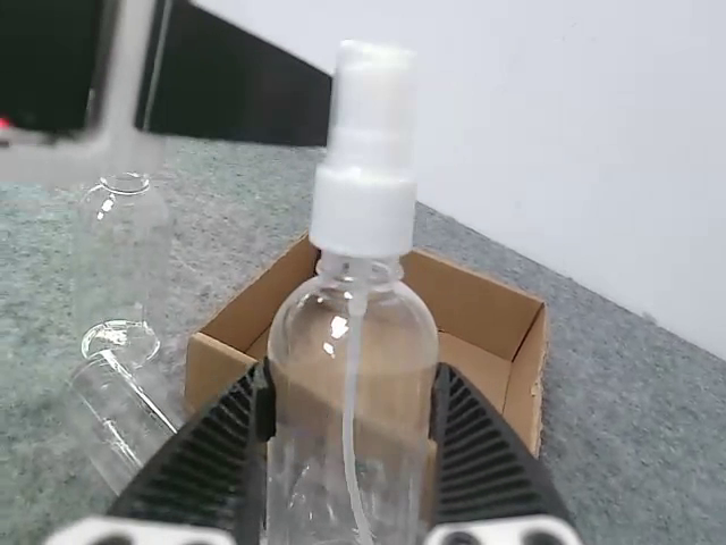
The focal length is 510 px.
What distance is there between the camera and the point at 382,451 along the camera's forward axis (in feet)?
0.390

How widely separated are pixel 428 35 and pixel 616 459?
40.9cm

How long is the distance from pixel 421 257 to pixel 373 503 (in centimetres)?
24.4

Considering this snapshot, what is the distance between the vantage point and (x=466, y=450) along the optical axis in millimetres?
98

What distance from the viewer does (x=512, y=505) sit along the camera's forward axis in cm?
8.3

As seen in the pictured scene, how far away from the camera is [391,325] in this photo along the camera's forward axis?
0.373 feet

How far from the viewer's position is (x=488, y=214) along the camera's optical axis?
543 millimetres

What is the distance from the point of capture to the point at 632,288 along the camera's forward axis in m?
0.493

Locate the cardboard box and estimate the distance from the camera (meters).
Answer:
[477, 290], 0.350 meters

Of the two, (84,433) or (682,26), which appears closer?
(84,433)

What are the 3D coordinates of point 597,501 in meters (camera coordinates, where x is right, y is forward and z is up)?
(0.131, 0.300, -0.133)

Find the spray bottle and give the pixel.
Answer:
(351, 340)

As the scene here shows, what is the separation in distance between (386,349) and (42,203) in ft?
1.154

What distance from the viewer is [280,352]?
120 mm

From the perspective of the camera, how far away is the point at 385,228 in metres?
0.104

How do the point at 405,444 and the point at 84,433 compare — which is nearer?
the point at 405,444

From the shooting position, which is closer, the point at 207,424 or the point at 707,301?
the point at 207,424

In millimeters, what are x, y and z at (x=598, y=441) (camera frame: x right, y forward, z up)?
(149, 339, -111)

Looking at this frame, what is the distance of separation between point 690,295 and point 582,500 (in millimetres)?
263
